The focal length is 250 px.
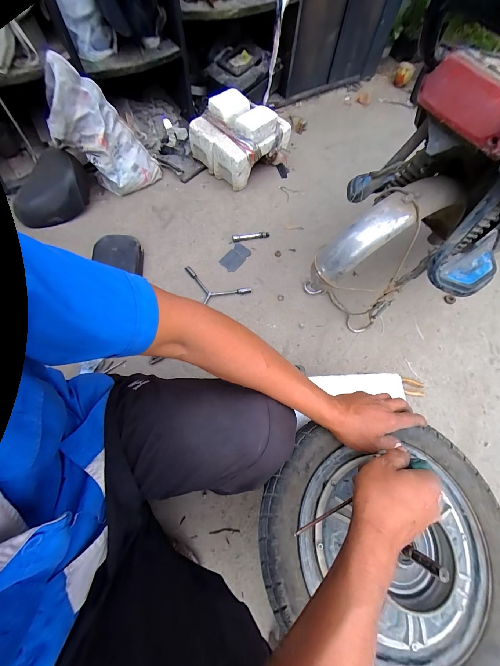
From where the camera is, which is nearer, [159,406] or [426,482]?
[426,482]

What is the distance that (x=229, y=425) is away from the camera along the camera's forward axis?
13.38 inches

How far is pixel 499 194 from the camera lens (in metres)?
0.405

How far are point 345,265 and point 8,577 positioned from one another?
2.033ft

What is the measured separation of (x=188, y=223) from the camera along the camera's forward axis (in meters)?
0.983

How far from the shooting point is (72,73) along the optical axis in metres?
0.698

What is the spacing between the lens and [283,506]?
0.357 metres

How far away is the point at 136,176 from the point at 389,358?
1.124m

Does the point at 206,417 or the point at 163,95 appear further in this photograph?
the point at 163,95

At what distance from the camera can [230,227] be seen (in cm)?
100.2

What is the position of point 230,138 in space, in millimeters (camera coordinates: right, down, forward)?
(-79, -784, 1011)

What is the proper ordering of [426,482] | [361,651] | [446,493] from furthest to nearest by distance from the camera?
1. [446,493]
2. [426,482]
3. [361,651]

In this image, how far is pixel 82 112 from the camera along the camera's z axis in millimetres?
758

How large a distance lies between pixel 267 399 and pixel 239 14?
2052 mm

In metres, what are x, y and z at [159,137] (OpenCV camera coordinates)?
(-0.398, -0.859, 1.099)

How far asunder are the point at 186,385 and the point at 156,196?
37.75 inches

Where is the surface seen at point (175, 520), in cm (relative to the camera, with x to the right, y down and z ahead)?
(-17.7, 44.8, 59.8)

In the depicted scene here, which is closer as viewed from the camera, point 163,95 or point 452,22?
point 452,22

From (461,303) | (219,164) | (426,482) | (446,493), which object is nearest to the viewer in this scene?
(426,482)

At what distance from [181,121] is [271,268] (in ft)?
2.999

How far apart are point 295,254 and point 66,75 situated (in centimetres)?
83.6

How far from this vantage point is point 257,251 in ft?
3.102

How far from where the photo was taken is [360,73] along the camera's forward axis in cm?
164.9
